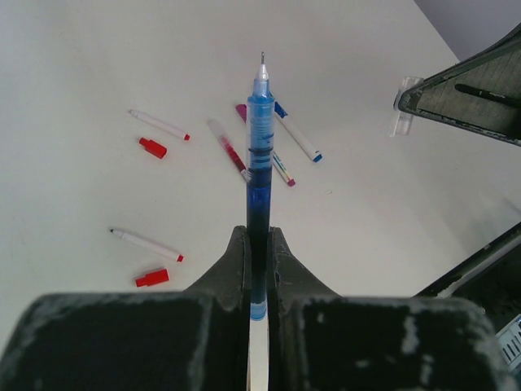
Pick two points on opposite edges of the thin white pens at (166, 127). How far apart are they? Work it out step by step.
Real span ≈ 8.6 cm
Endpoints: (130, 110), (190, 138)
Span in the image = √((190 − 130)² + (138 − 110)²) = 66 px
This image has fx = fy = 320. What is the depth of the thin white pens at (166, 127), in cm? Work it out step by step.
Depth = focal length × real span / span in the image = 320 × 8.6 / 66 = 41.7 cm
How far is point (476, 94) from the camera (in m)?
0.200
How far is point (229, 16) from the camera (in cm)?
52.7
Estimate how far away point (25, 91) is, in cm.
38.7
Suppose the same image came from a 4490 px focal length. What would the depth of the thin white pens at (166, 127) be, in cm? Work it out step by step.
Depth = focal length × real span / span in the image = 4490 × 8.6 / 66 = 585.1 cm
